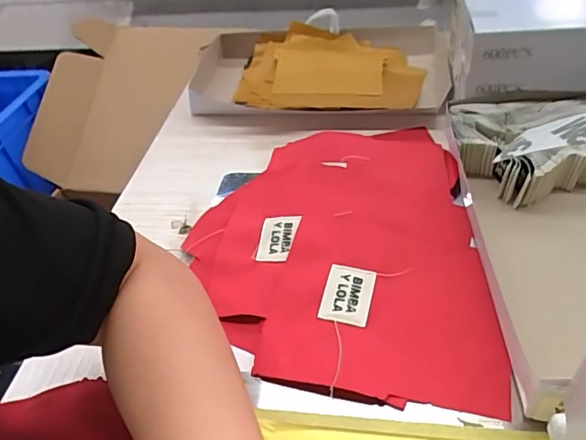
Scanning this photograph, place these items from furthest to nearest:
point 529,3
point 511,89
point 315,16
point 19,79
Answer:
1. point 19,79
2. point 315,16
3. point 529,3
4. point 511,89

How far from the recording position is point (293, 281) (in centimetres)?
37.3

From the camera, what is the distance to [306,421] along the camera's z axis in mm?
305

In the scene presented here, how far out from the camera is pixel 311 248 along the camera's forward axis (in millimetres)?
394

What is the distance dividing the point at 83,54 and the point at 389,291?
0.759m

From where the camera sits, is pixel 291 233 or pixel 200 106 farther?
pixel 200 106

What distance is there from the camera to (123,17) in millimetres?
1094

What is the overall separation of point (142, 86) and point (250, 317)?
625mm

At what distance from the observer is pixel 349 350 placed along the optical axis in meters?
0.336

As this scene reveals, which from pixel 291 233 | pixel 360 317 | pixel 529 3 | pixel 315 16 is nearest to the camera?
pixel 360 317

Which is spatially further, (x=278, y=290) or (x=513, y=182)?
(x=513, y=182)

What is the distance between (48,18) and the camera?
3.675 ft

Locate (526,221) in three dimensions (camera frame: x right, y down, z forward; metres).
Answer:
(0.197, 0.002, 0.411)

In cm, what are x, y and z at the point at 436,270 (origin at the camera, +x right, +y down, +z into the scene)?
(11.2, 3.9, 37.9)

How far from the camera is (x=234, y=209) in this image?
45.6 cm

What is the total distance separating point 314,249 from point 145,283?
0.154 m

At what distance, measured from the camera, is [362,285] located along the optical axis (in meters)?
0.370

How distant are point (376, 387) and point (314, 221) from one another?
0.154 meters

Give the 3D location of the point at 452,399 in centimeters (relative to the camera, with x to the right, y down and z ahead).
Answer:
(10.0, 11.2, 30.4)

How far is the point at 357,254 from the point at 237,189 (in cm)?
15.5

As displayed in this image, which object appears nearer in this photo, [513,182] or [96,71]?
[513,182]

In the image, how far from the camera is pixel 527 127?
18.68 inches

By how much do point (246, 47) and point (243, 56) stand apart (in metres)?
0.016
